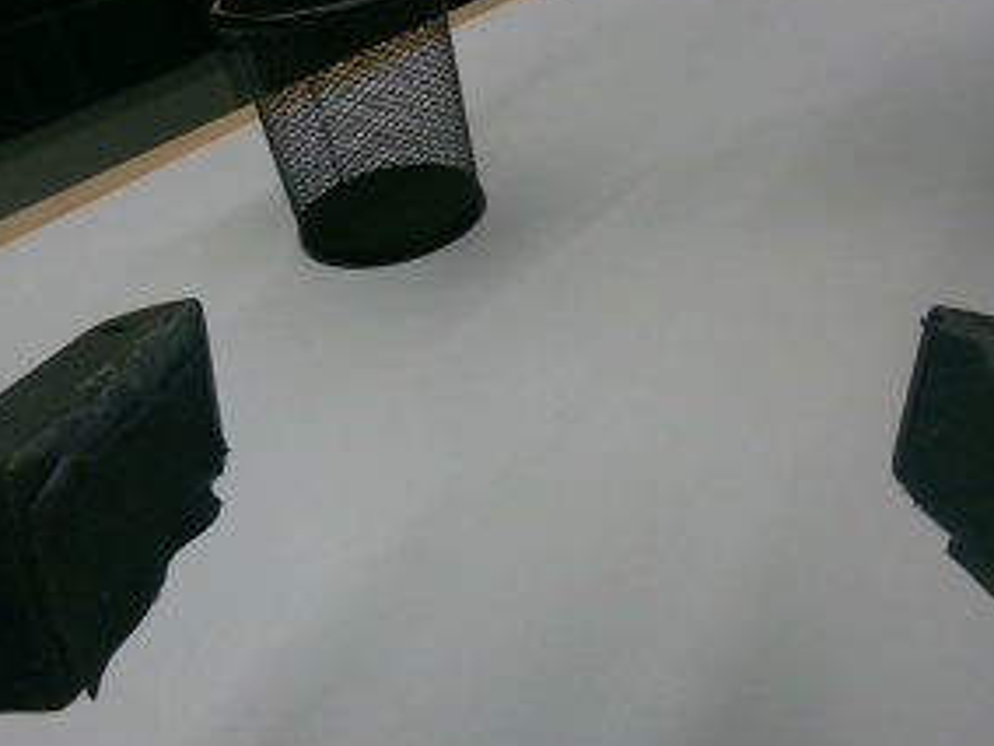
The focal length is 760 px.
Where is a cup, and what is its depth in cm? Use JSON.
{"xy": [365, 106], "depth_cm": 27.4}
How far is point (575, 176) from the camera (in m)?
0.348
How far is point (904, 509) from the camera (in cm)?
18.0
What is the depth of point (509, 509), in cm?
19.9
